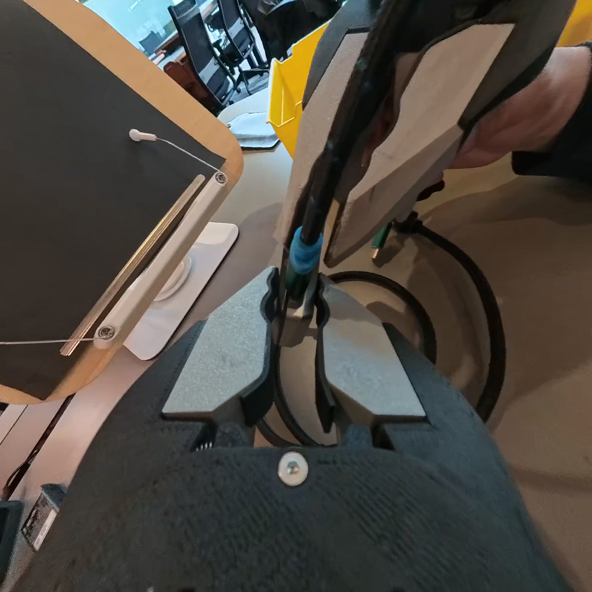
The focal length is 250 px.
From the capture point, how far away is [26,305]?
0.658 ft

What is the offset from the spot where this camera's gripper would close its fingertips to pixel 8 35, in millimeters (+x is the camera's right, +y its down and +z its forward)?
(-251, -213, 64)

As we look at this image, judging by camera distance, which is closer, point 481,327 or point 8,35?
point 481,327

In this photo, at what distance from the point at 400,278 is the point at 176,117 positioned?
296mm

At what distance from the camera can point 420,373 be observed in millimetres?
75

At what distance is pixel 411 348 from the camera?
0.083 m

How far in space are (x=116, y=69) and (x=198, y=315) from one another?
27.0 centimetres

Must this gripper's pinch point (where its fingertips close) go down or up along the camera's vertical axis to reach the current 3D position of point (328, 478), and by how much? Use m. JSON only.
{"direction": "down", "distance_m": 0.050}

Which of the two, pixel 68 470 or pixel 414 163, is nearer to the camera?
pixel 414 163

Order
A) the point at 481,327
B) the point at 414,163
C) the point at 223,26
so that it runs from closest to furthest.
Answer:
the point at 414,163
the point at 481,327
the point at 223,26

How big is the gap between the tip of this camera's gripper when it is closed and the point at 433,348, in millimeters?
114

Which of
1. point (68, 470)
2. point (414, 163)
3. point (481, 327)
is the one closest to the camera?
point (414, 163)

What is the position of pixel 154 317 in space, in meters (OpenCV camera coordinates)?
(-0.199, 0.031, 0.349)

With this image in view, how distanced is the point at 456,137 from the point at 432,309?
0.450ft

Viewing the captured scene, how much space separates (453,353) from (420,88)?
157 millimetres

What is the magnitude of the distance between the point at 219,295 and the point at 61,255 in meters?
0.151

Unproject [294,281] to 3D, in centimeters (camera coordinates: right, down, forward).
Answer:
(0.0, -0.6, 10.1)

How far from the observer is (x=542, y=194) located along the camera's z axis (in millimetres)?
201

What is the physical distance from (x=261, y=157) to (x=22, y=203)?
1.172ft

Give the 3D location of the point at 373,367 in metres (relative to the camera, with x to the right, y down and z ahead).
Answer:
(0.024, 0.022, 0.076)

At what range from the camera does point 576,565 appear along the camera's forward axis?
4.39 inches

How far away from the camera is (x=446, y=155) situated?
0.089 m

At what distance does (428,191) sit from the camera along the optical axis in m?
0.206

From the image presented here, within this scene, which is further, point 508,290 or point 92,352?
point 92,352

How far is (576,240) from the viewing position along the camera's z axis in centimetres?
17.5

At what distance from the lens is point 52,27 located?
0.760ft

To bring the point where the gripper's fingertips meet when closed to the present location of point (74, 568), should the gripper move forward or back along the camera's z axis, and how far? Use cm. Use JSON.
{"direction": "back", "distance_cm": 11.4}
